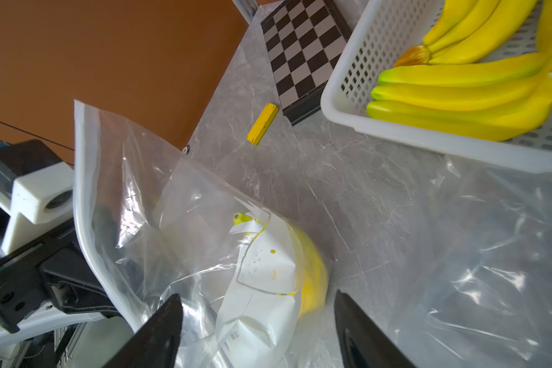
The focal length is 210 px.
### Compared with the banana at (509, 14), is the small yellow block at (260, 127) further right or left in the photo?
left

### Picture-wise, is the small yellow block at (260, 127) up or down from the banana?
down

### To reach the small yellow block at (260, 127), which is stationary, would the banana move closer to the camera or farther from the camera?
farther

